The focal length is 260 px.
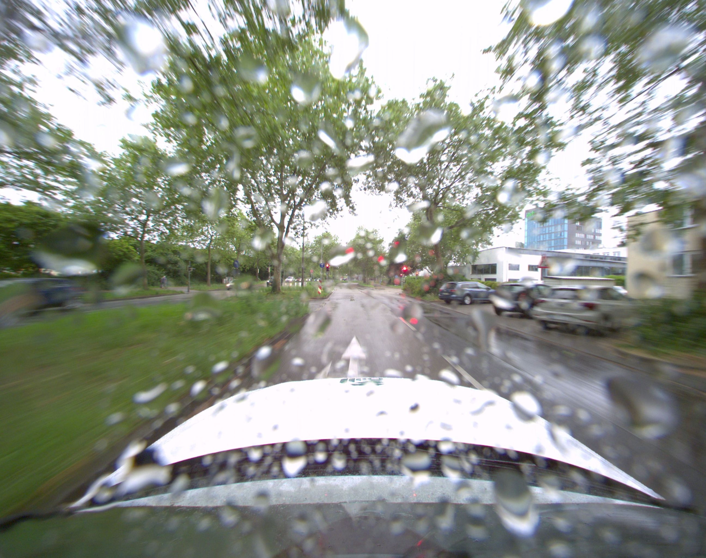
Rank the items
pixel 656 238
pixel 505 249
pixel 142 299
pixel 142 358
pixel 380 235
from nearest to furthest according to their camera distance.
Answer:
pixel 142 358 → pixel 656 238 → pixel 142 299 → pixel 505 249 → pixel 380 235

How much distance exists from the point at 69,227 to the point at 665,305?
2992 cm

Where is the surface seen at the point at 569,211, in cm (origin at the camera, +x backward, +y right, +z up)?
(-1222, 979, 302)

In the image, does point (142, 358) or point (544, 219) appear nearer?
point (142, 358)

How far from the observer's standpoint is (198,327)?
6.06 meters

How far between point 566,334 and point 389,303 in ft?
31.4

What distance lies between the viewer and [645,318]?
6.51 metres

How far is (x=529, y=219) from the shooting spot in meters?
12.2

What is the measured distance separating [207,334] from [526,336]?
26.5 ft

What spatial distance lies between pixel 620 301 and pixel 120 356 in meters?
12.5

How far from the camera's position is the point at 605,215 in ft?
37.9

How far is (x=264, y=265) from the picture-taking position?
75.0 meters

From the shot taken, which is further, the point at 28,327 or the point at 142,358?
the point at 28,327

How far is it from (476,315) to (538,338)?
4.26 m

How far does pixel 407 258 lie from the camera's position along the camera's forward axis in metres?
61.3

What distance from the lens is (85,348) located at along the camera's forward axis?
14.3ft

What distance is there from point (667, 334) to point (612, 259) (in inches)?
3177

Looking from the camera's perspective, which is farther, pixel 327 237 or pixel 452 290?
pixel 327 237

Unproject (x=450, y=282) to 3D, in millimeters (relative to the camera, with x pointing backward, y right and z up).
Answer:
(-17272, 6026, -320)

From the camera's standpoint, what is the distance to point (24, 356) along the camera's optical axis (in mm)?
4148

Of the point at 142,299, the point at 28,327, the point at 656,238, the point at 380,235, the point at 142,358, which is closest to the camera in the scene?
the point at 142,358

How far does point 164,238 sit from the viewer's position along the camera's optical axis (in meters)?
28.4

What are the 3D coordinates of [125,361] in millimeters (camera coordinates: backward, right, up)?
(-4168, -3672, -1302)
